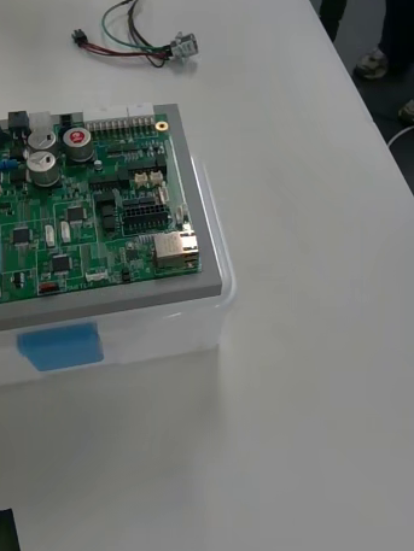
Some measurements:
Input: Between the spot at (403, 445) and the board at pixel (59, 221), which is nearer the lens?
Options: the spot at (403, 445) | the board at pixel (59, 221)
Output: the board at pixel (59, 221)
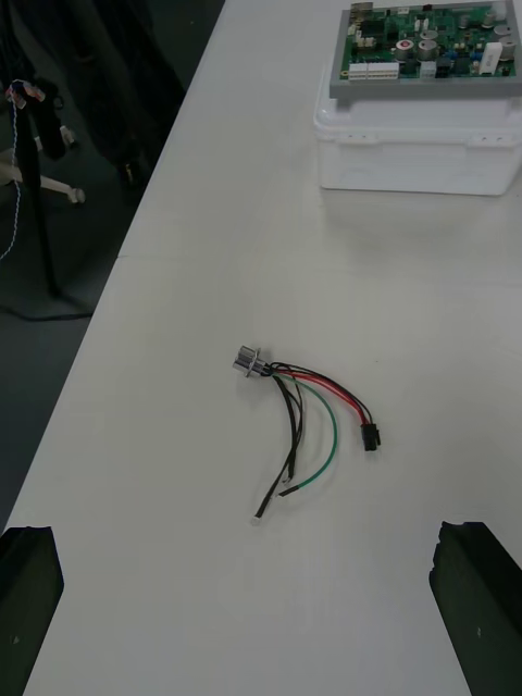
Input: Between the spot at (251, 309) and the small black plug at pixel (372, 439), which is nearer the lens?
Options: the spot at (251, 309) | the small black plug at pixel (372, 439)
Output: the small black plug at pixel (372, 439)
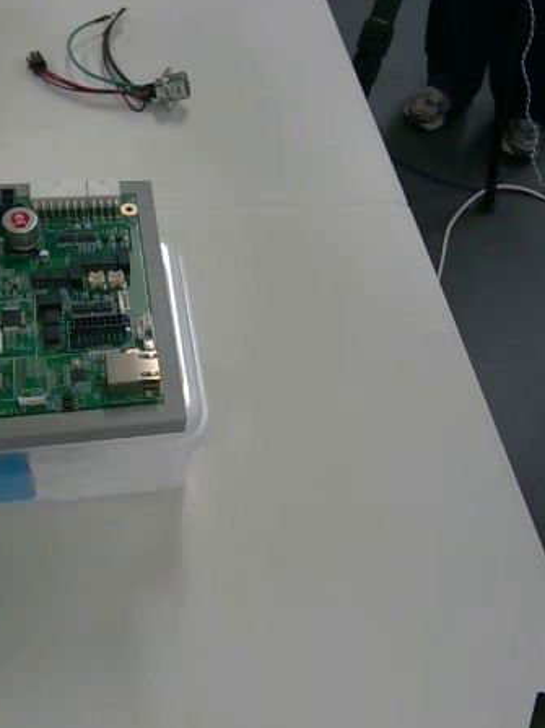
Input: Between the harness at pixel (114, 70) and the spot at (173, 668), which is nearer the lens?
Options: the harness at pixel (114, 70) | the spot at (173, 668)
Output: the spot at (173, 668)
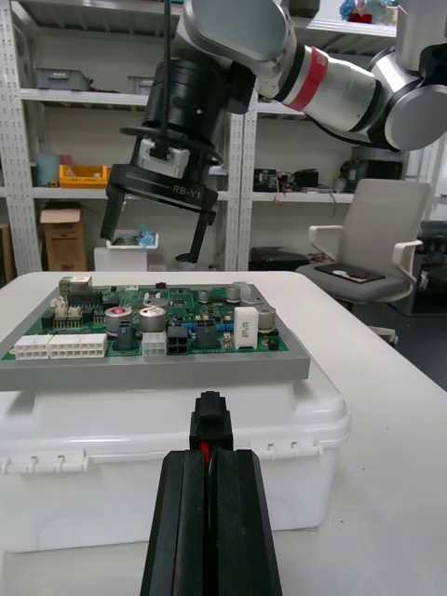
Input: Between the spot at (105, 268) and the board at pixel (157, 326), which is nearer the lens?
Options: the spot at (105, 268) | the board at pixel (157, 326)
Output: the board at pixel (157, 326)
